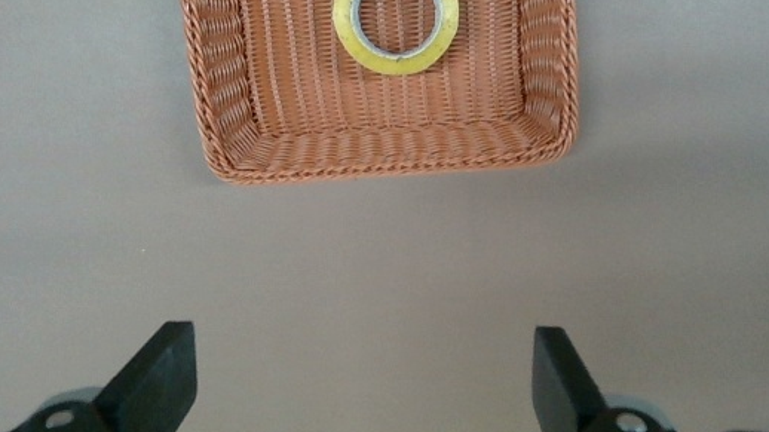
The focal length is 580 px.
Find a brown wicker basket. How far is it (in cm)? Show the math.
Position in the image: (377, 150)
Edges: (187, 49), (575, 23)
Apparent size = √((575 − 187)² + (49 − 23)²) = 389 px
Real size ≈ 35.0 cm
Distance from the camera = focal length × real size / apparent size = 580 × 35.0 / 389 = 52.2 cm
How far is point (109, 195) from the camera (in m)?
0.599
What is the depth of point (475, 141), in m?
0.562
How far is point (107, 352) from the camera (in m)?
0.626
